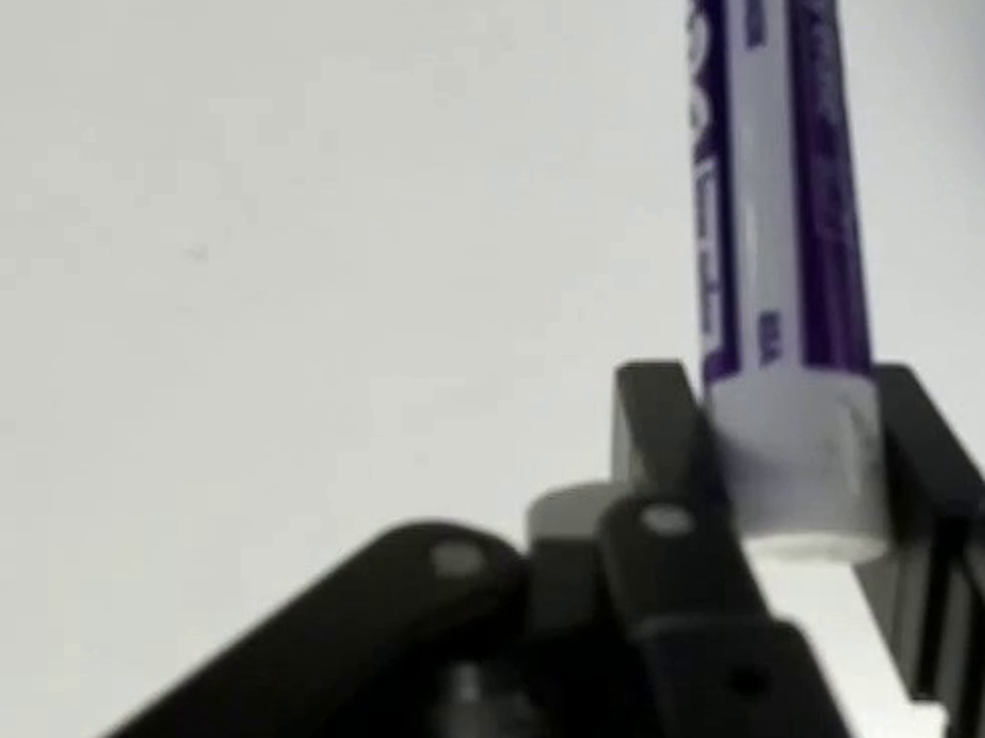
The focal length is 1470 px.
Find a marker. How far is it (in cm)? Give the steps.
Location: (771, 89)
Edge pixels: (690, 81), (844, 67)
Span in pixels = √((844 − 690)² + (81 − 67)²) = 155 px
Actual span ≈ 1.8 cm
Distance = focal length × actual span ÷ span in pixels = 1470 × 1.8 ÷ 155 = 17.1 cm
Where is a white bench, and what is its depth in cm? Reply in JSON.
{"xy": [117, 189], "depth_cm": 24.2}
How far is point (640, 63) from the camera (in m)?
0.239
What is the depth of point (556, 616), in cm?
12.2
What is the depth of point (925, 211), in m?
0.249
